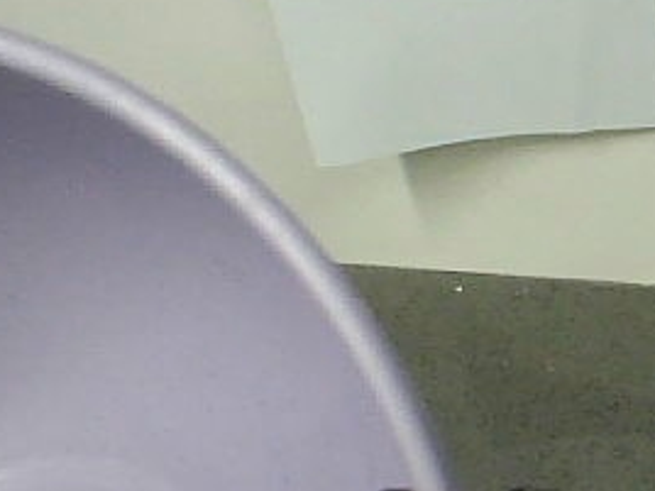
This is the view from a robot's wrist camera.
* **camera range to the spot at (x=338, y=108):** 69.4 centimetres
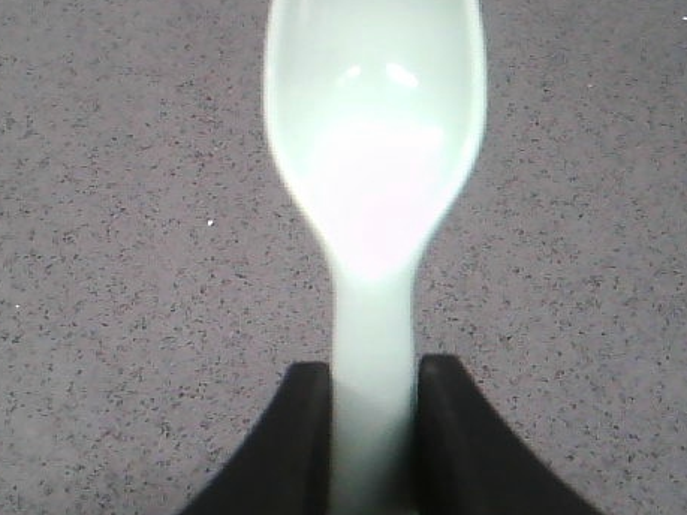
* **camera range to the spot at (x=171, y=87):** 51.5 centimetres
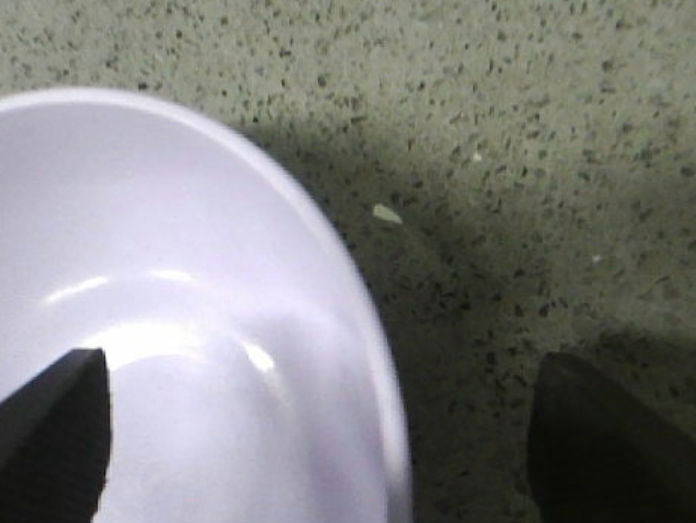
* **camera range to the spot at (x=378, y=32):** 17.0 centimetres
